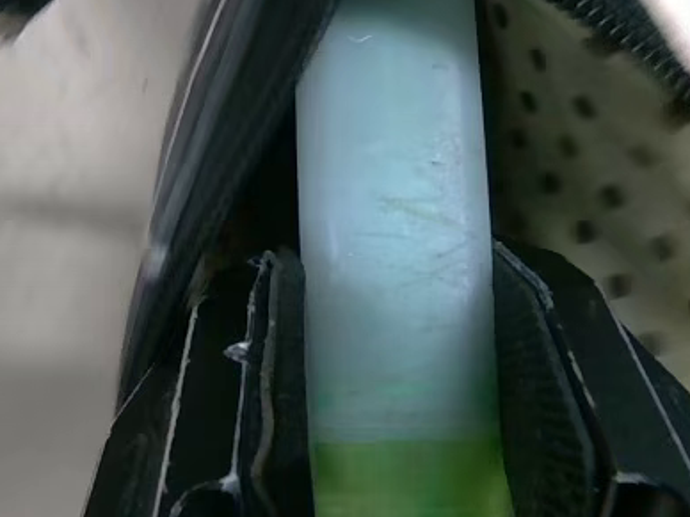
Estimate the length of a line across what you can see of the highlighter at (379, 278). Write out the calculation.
True size ≈ 2.3 cm
Edges: (306, 282), (492, 272)
Apparent size = √((492 - 306)² + (282 - 272)²) = 186 px
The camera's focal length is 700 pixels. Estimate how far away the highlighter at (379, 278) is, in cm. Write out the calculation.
Distance from the camera = focal length × true size / apparent size = 700 × 2.3 / 186 = 8.7 cm
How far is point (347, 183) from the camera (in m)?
0.086
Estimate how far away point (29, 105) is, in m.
0.165
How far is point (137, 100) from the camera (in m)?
0.181
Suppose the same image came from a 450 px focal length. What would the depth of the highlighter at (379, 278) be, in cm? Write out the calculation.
Distance from the camera = focal length × true size / apparent size = 450 × 2.3 / 186 = 5.6 cm
